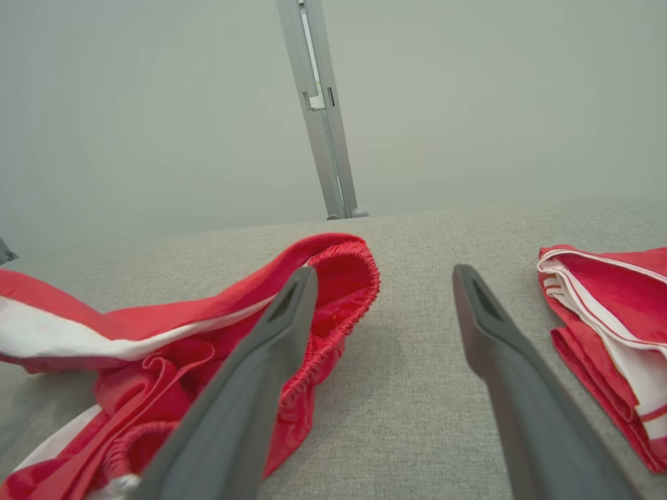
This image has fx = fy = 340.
How far is the spot at 499,201 away from the spot at 654,314 in cm? -> 55.6
The spot at 444,48 and the garment @ 157,346: which is further from the camera? If something is missing from the image, reply N/A. -> spot at 444,48
What's the distance from my viewpoint to the spot at 291,100 in cm? -> 67.9
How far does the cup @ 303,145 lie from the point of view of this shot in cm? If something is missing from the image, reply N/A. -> N/A
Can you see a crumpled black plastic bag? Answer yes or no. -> No.
